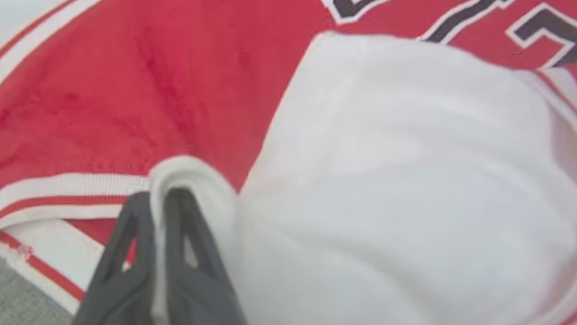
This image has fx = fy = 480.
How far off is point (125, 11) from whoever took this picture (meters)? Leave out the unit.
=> 0.203
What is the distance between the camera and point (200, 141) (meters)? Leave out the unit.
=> 0.173
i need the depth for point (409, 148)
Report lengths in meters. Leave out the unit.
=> 0.162
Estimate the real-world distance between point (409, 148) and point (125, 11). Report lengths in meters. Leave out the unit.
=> 0.132
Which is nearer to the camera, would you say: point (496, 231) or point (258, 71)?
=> point (496, 231)
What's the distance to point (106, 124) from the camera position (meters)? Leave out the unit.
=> 0.178
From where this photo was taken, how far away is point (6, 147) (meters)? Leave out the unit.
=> 0.172
